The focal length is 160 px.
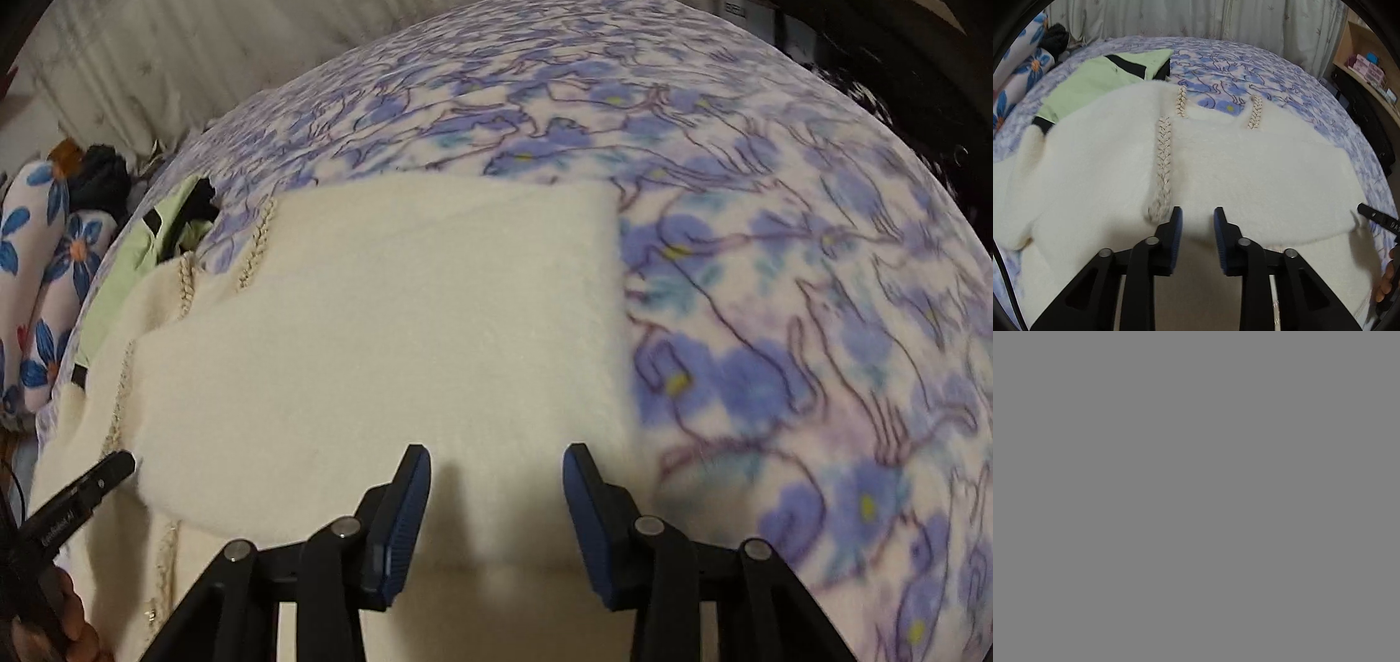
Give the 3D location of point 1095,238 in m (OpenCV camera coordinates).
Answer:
(-0.085, 0.056, 0.105)

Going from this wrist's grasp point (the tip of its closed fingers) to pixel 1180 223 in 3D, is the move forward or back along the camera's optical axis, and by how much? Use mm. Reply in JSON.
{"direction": "back", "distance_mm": 24}

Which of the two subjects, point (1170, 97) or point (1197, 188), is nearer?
point (1197, 188)

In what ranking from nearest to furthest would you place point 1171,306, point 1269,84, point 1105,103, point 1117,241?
point 1171,306 → point 1117,241 → point 1105,103 → point 1269,84

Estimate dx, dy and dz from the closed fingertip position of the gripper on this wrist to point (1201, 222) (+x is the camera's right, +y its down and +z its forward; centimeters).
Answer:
(0.5, 0.7, -0.5)

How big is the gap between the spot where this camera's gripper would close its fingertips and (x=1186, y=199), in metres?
0.01

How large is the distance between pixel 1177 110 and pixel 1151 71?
10.1 centimetres

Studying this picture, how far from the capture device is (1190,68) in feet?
1.15

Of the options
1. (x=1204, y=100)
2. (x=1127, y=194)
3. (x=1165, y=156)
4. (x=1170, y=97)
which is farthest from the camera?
(x=1204, y=100)

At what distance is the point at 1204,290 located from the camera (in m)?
0.10

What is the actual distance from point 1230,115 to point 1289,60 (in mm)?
1196

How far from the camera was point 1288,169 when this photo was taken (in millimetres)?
174

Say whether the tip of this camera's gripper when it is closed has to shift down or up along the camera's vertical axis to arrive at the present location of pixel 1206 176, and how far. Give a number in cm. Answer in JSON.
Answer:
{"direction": "up", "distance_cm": 3.1}

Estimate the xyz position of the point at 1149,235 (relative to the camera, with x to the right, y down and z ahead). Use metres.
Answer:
(-0.037, 0.050, 0.114)

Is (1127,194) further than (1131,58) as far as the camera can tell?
No

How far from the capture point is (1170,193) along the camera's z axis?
5.25 inches

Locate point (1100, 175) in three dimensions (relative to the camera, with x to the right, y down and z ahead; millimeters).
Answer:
(-96, 3, 137)

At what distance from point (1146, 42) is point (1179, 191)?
85.7 centimetres

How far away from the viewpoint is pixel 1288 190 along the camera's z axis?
157 mm

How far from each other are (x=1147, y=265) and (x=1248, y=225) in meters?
0.10

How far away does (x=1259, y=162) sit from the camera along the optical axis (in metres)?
0.17

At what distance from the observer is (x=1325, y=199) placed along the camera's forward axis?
157 millimetres

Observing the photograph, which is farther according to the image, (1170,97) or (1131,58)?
(1131,58)

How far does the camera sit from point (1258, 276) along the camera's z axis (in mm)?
53

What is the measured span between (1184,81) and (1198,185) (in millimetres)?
269

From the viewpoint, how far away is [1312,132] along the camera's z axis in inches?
9.77

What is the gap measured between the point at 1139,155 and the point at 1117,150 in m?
0.03
